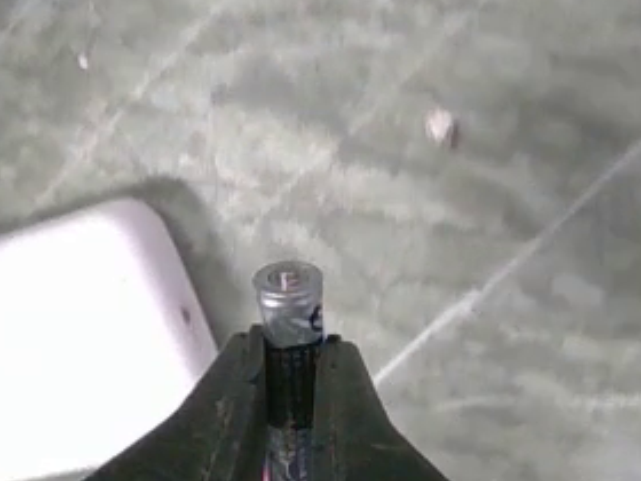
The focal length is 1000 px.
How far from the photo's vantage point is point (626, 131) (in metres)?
0.18

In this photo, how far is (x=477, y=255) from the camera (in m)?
0.19

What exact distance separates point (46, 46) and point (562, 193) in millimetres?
109

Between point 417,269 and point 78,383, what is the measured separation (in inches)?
2.93

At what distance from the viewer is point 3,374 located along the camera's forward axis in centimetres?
21.3

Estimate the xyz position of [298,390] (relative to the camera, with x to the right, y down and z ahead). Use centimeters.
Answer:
(-0.3, 2.0, 13.2)

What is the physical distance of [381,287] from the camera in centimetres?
20.2

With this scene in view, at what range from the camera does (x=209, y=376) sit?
12.2 centimetres

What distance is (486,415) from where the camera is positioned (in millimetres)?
204

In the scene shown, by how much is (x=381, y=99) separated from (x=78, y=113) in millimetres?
65

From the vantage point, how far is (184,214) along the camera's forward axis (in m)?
0.21

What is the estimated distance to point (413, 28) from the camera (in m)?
0.18

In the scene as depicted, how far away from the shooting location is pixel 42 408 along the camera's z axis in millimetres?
213

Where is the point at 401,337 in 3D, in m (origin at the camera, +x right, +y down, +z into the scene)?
(0.017, 0.020, 0.204)

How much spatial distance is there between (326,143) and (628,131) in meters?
0.06

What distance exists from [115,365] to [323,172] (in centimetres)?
5.8

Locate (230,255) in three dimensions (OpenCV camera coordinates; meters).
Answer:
(-0.019, 0.003, 0.210)
